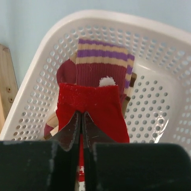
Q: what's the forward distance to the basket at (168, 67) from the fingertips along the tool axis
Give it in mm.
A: 92 millimetres
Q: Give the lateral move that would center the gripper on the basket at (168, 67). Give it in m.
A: right 0.126 metres
